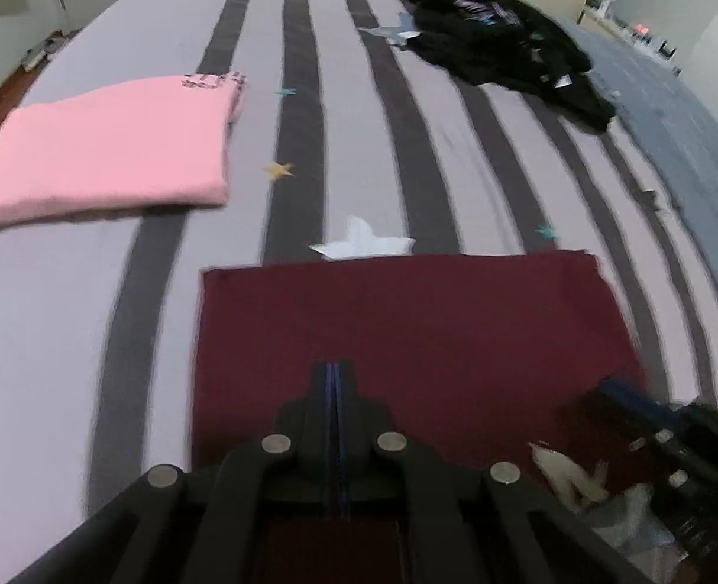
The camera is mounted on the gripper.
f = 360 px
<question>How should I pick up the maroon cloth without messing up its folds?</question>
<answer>Slide a support underneath it and lift it slowly while keeping it level.</answer>
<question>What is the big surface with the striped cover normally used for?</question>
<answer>Sleeping or resting</answer>
<question>closer one? the spot at pixel (x=588, y=230) / the folded maroon garment at (x=399, y=336)
Format: JSON</question>
<answer>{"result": "folded maroon garment at (x=399, y=336)"}</answer>
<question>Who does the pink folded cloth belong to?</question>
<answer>I can't tell from the photo who owns it.</answer>
